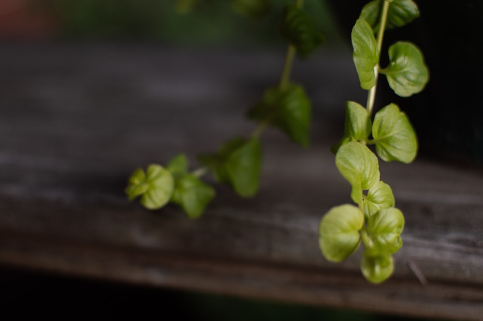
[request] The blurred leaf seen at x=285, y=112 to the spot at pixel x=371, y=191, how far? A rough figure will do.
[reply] 2 in
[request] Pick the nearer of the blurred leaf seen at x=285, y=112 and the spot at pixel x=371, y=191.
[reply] the spot at pixel x=371, y=191
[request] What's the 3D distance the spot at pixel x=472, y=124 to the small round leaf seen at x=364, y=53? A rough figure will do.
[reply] 3 in
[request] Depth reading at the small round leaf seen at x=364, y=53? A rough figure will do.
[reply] 6 in
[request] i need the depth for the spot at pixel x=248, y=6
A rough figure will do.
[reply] 9 in
